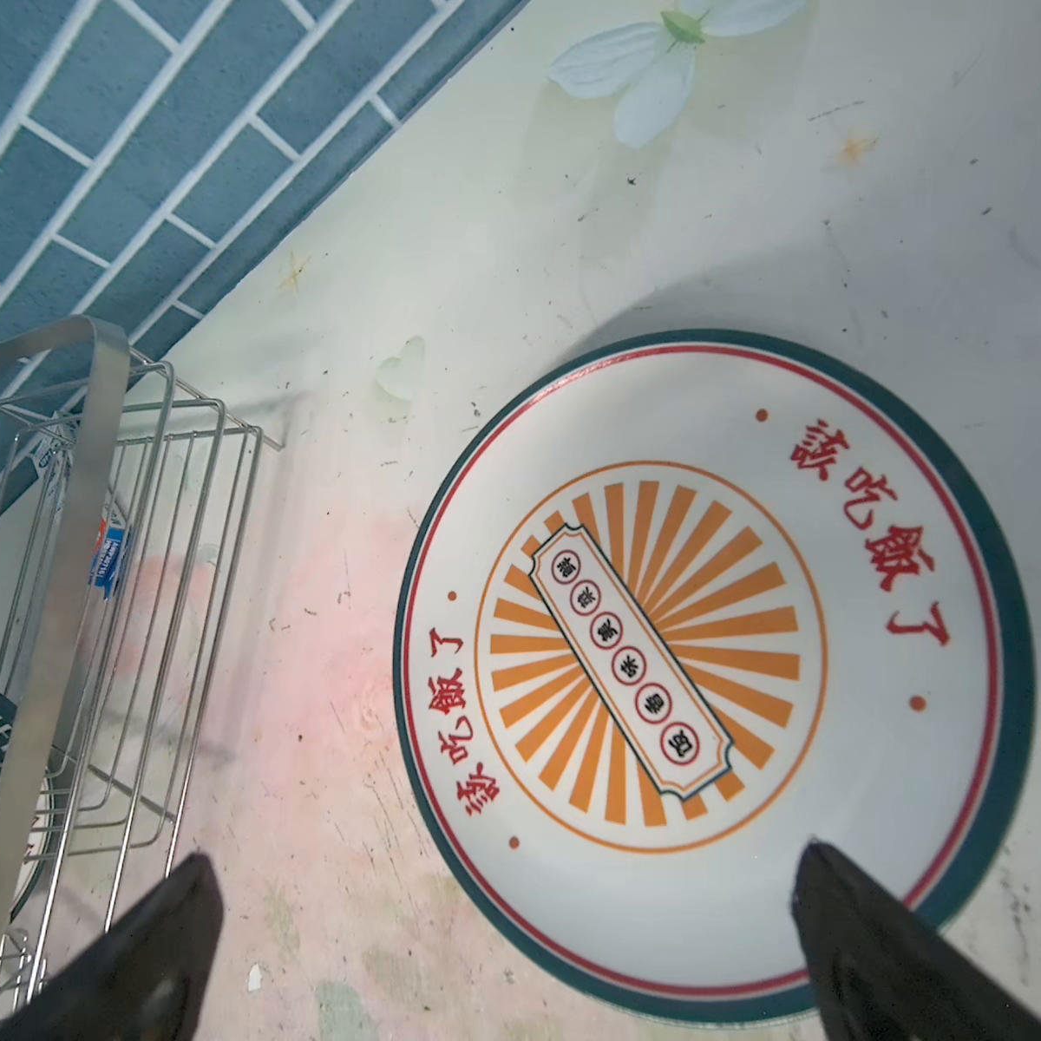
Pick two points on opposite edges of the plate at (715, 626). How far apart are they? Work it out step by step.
Physical span ~ 17.6 cm
Opposite edges: (437, 843), (984, 500)
Span in the image = sqrt((984 - 437)**2 + (843 - 500)**2) = 646 px
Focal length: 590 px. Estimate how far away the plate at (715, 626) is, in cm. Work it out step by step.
Depth = focal length * physical span / span in the image = 590 * 17.6 / 646 = 16.1 cm
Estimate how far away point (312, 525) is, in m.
0.324
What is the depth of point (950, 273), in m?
0.184
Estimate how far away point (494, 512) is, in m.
0.216
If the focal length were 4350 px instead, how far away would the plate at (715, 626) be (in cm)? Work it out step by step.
Depth = focal length * physical span / span in the image = 4350 * 17.6 / 646 = 118.5 cm
